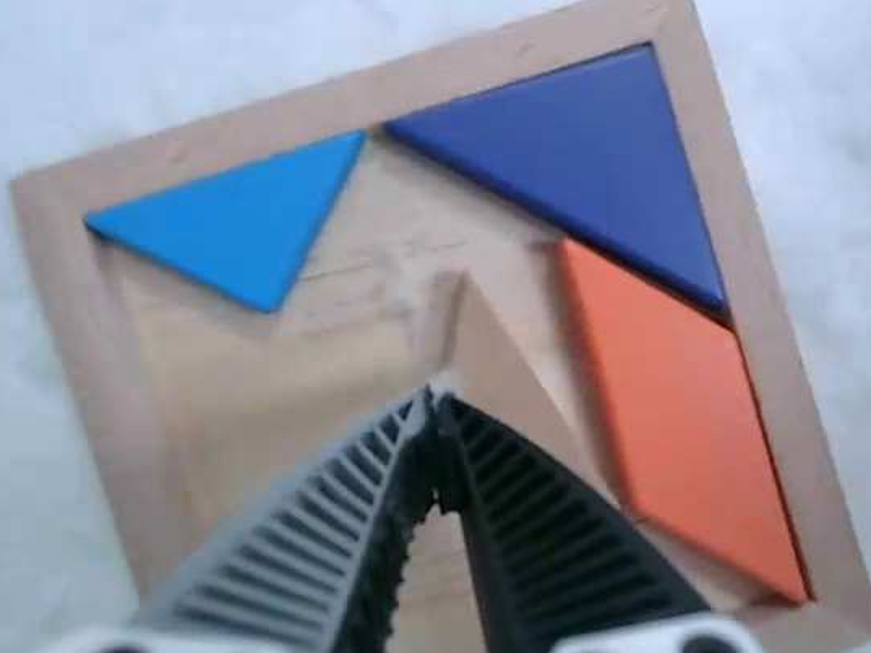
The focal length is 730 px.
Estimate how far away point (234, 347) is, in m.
0.129
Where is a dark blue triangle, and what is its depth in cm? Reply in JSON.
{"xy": [583, 156], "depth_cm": 12.7}
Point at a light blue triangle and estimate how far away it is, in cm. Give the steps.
Location: (235, 219)
Edges: (222, 171), (265, 309)
Apparent size = √((265 - 222)² + (309 - 171)²) = 145 px
True size ≈ 2.4 cm
Depth = focal length · true size / apparent size = 730 · 2.4 / 145 = 12.1 cm
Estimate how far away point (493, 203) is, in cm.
13.1
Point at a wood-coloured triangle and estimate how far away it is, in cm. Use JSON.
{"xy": [493, 357], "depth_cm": 13.1}
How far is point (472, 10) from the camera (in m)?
0.133
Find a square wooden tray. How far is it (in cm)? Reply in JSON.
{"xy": [90, 316], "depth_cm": 12.4}
